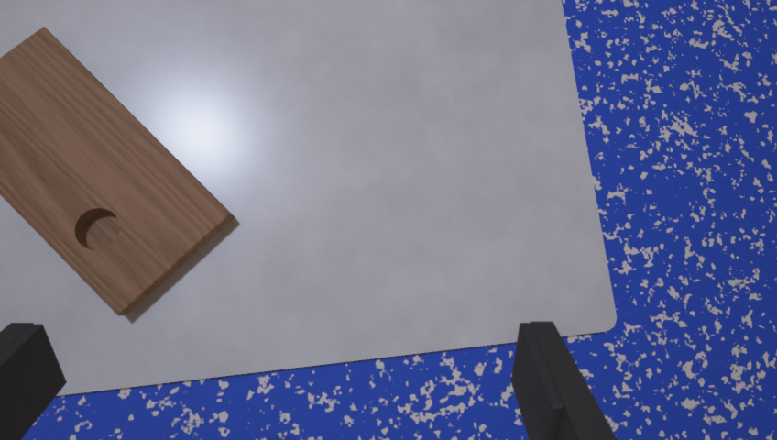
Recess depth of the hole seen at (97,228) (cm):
0.7
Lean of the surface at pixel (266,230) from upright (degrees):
90
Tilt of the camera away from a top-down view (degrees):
12
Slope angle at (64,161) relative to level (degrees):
0
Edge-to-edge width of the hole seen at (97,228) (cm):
2.0
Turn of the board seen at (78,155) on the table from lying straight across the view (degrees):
44
